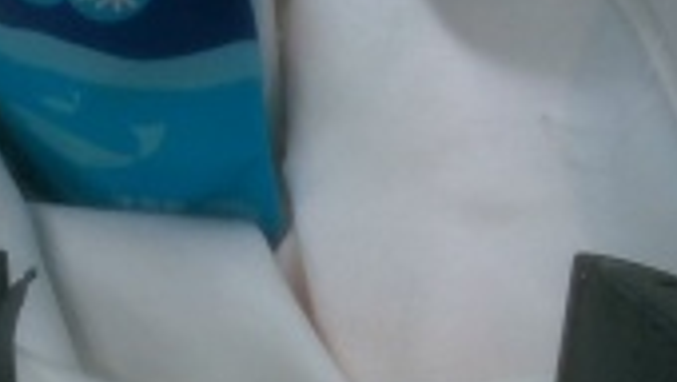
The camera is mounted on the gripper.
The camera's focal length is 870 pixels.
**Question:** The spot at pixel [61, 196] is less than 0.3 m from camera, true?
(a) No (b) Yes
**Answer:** b

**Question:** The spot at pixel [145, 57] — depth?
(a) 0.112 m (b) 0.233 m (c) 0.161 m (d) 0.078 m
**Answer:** c

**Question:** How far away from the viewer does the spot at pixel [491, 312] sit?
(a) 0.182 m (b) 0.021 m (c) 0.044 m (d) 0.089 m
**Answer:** a

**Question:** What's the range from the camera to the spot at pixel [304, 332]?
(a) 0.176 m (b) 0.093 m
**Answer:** a

